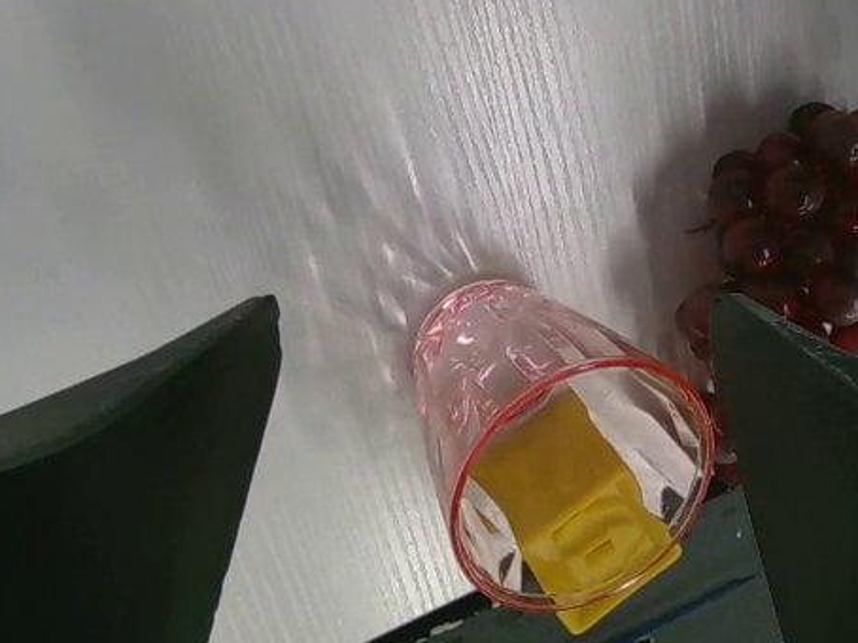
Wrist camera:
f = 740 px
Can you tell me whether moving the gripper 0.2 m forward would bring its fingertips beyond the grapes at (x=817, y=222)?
yes
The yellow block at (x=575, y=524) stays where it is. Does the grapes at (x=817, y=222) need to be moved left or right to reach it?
left
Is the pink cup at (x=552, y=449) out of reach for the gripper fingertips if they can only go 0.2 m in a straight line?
no
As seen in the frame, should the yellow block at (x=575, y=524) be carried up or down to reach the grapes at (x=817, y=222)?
up
